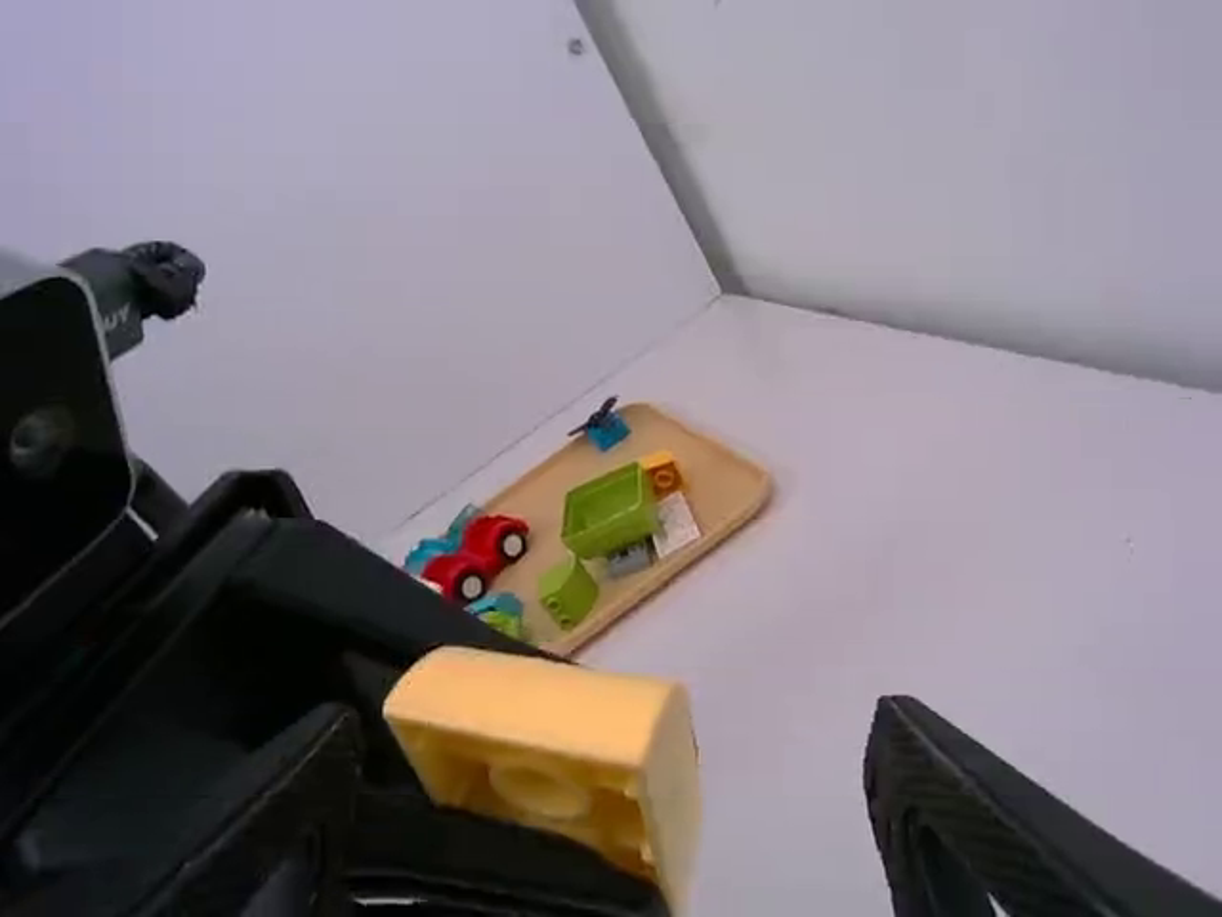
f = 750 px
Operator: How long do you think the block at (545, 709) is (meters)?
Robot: 0.041
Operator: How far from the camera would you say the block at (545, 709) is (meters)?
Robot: 0.086
